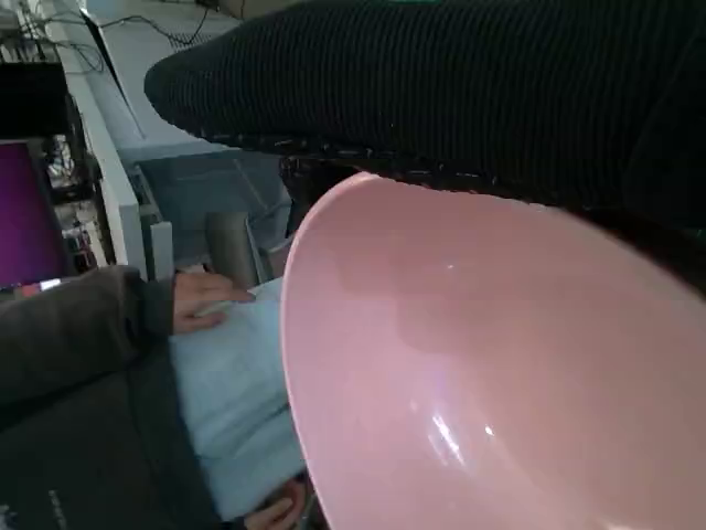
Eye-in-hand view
1. Find out if the point at x=135, y=53 is farther than 3.2 feet from the camera
(Y/N)
Y
2. For the point at x=252, y=255 and the point at x=164, y=402, how much farther from the camera is the first? (Unit: feet)
about 2.6 feet
3. What's the distance to the point at x=104, y=73 from the camera position? (Unit: feet)
about 5.5 feet
4. Quick one: the point at x=159, y=161 or the point at x=121, y=190, which is farther out from the camera?
the point at x=159, y=161
5. Depth reading at the point at x=166, y=370? (Unit: feet)
about 1.8 feet
6. Between the point at x=121, y=190 and the point at x=159, y=161, what's the distance? (Unit: feet)
about 1.5 feet
